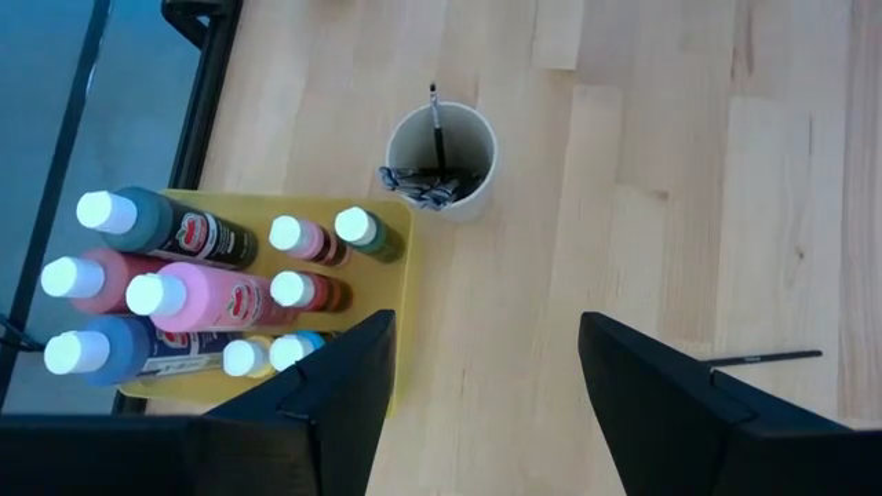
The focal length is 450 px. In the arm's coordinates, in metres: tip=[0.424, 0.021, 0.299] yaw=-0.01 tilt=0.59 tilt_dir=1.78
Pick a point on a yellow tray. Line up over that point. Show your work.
Yellow tray: at (375, 292)
Going straight down, the gripper lands at: (506, 348)
Error right in the picture ≈ -0.124 m
Error up in the picture ≈ 0.053 m
Picture right, in the arm's axes = (cos(yaw), sin(yaw)) = (cos(-0.01), sin(-0.01)) = (1.000, -0.010)
Picture up, in the arm's axes = (-sin(yaw), cos(yaw)) = (0.010, 1.000)
Move = error right × picture right + error up × picture up = -0.124 × (1.000, -0.010) + 0.053 × (0.010, 1.000) = (-0.123, 0.054) m
New position = tip + move = (0.424, 0.021) + (-0.123, 0.054) = (0.301, 0.075) m
Distance to move = √((-0.123)² + 0.054²) = 0.134 m
Lined up to begin with (within 0.02 m)? 0.134 ≥ 0.02, so no
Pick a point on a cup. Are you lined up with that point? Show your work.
Cup: at (473, 134)
Going straight down, the gripper lands at: (506, 348)
Error right in the picture ≈ -0.020 m
Error up in the picture ≈ 0.162 m
Picture right, in the arm's axes = (cos(yaw), sin(yaw)) = (cos(-0.01), sin(-0.01)) = (1.000, -0.010)
Picture up, in the arm's axes = (-sin(yaw), cos(yaw)) = (0.010, 1.000)
Move = error right × picture right + error up × picture up = -0.020 × (1.000, -0.010) + 0.162 × (0.010, 1.000) = (-0.018, 0.162) m
New position = tip + move = (0.424, 0.021) + (-0.018, 0.162) = (0.406, 0.183) m
Distance to move = √((-0.018)² + 0.162²) = 0.163 m
Lined up (within 0.02 m)? 0.163 ≥ 0.02, so no
